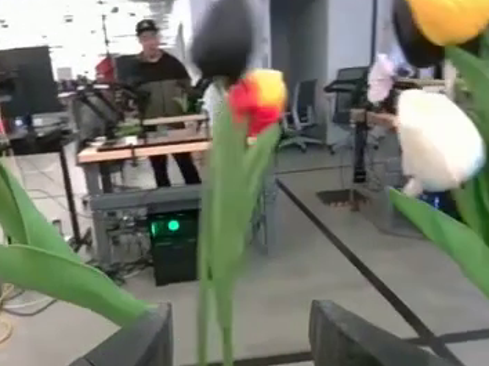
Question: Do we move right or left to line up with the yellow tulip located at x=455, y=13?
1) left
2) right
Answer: 2

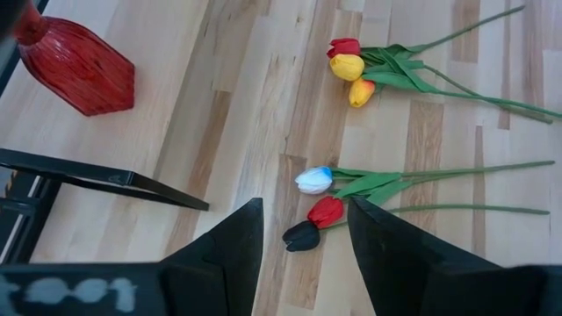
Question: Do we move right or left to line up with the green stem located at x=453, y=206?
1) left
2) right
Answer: 2

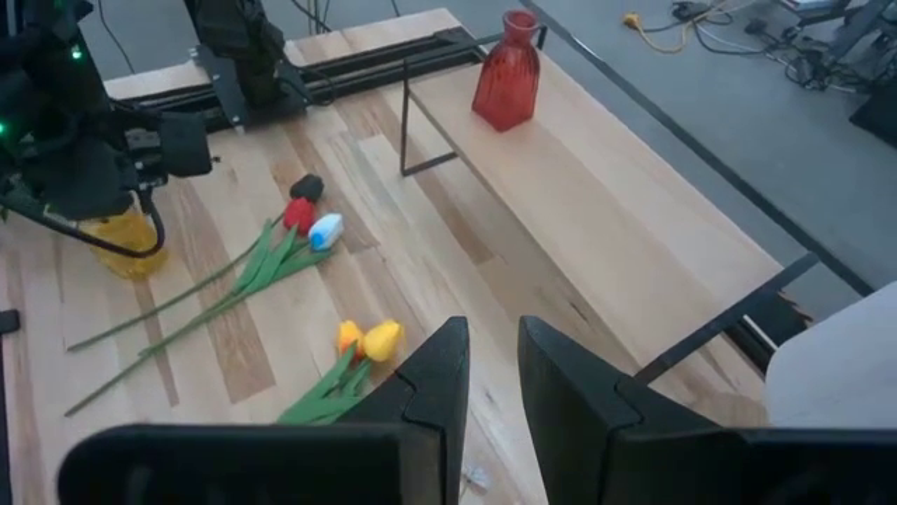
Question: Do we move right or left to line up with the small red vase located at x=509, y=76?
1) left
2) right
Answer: 2

